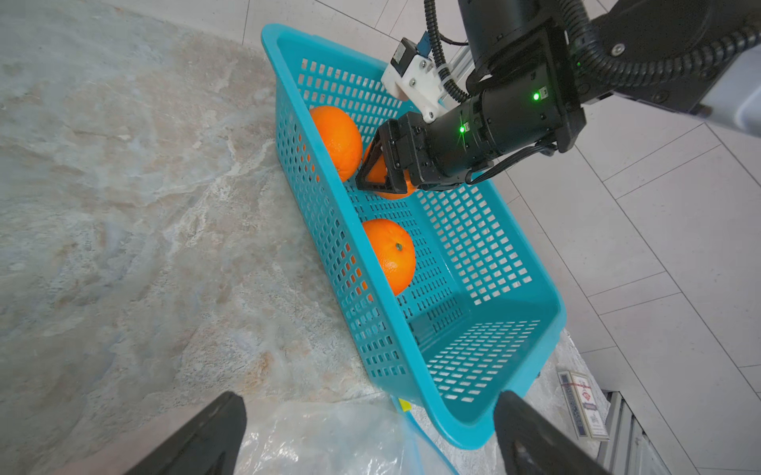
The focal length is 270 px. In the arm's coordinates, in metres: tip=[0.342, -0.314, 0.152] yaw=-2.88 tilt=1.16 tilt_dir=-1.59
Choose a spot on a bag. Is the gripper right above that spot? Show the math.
Bag: at (320, 440)
Where the gripper would land: (267, 425)
Gap right in the picture: about 0.043 m
Gap up in the picture: about -0.008 m
Picture right, in the arm's axes = (cos(yaw), sin(yaw)) = (cos(-2.88), sin(-2.88)) = (-0.966, -0.259)
Picture up, in the arm's axes = (-sin(yaw), cos(yaw)) = (0.259, -0.966)
Move = gap right * picture right + gap up * picture up = 0.043 * (-0.966, -0.259) + (-0.008) * (0.259, -0.966) = (-0.044, -0.003) m
New position = tip + move = (0.342, -0.314) + (-0.044, -0.003) = (0.298, -0.317) m
Length of the move = sqrt((-0.044)^2 + (-0.003)^2) = 0.044 m
Lined up (within 0.02 m)? 0.044 >= 0.02, so no
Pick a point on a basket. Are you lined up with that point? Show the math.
Basket: at (271, 50)
Where the gripper would land: (267, 425)
Gap right in the picture: about -0.076 m
Gap up in the picture: about 0.239 m
Picture right, in the arm's axes = (cos(yaw), sin(yaw)) = (cos(-2.88), sin(-2.88)) = (-0.966, -0.259)
Picture up, in the arm's axes = (-sin(yaw), cos(yaw)) = (0.259, -0.966)
Move = gap right * picture right + gap up * picture up = -0.076 * (-0.966, -0.259) + 0.239 * (0.259, -0.966) = (0.135, -0.211) m
New position = tip + move = (0.342, -0.314) + (0.135, -0.211) = (0.477, -0.525) m
Length of the move = sqrt(0.135^2 + (-0.211)^2) = 0.250 m
Lined up (within 0.02 m)? 0.250 >= 0.02, so no
